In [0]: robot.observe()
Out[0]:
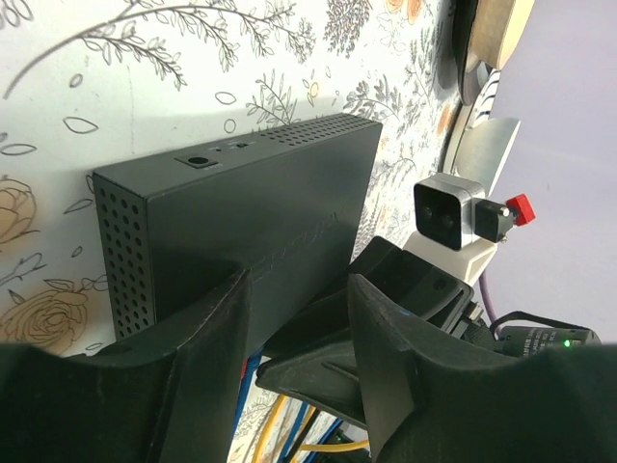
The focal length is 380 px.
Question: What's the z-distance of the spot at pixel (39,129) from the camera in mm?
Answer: 92

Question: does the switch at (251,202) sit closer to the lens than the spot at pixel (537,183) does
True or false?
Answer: true

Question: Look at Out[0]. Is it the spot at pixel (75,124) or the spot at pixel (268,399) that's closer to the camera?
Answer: spot at pixel (75,124)

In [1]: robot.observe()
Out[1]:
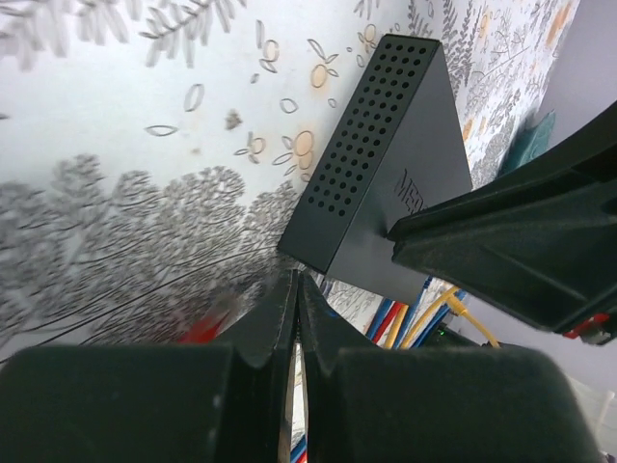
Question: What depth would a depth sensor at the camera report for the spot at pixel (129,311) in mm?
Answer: 108

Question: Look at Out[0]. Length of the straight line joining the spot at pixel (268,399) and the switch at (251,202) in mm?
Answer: 218

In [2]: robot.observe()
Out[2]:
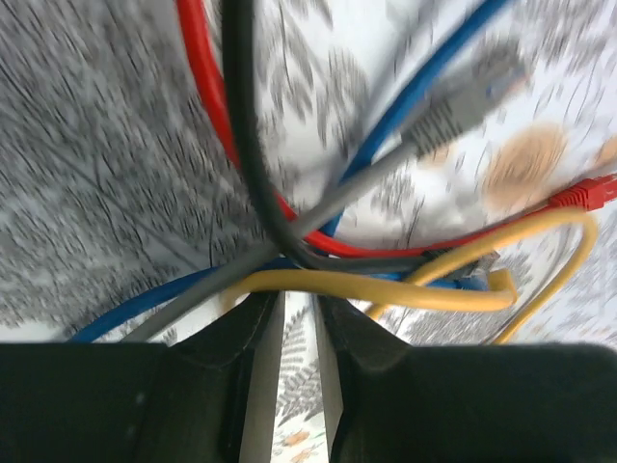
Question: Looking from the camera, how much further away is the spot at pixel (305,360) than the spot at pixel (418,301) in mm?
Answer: 74

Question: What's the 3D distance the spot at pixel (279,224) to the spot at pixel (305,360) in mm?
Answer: 106

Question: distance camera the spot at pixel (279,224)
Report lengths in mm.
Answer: 118

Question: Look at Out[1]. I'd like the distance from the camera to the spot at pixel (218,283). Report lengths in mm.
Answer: 134

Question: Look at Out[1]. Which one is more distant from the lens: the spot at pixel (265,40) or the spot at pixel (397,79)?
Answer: spot at pixel (397,79)

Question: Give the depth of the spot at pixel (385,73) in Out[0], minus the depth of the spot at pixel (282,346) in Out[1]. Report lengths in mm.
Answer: 181

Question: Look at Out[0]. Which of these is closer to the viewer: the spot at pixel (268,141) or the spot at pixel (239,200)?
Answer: spot at pixel (239,200)

